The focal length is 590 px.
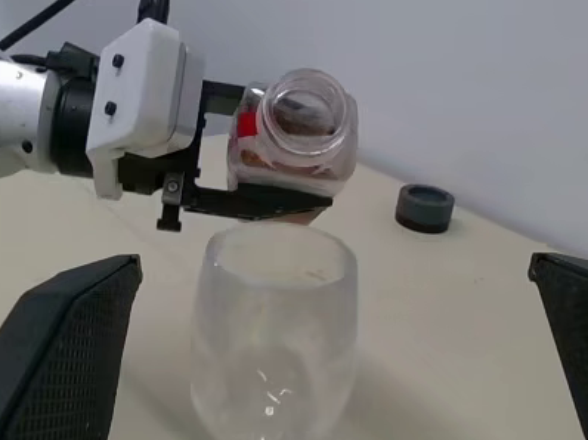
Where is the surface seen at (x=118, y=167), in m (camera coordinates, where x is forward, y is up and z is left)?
(0.261, 0.024, 0.079)

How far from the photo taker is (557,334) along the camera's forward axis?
96mm

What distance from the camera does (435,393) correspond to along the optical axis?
1.326ft

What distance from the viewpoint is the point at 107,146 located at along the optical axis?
0.775 ft

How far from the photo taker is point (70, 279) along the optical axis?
84 mm

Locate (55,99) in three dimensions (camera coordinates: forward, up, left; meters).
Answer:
(0.260, 0.055, 0.108)

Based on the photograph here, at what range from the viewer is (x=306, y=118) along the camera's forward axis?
0.802ft

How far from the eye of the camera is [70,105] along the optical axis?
10.24 inches

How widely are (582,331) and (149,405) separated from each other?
32.2cm

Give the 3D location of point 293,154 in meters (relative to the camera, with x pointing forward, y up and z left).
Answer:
(0.241, 0.027, 0.001)

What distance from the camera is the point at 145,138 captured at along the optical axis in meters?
0.23

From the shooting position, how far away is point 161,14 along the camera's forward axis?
0.857 feet

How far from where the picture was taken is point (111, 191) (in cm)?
26.8

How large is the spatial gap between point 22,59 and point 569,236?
0.59 meters
